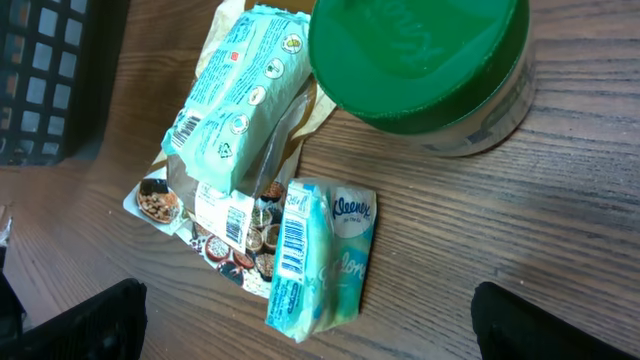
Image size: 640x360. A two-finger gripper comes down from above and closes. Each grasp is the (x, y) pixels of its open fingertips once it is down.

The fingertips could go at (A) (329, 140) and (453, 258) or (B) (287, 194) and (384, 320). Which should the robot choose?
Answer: B

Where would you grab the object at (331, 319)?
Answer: [[319, 337], [365, 176]]

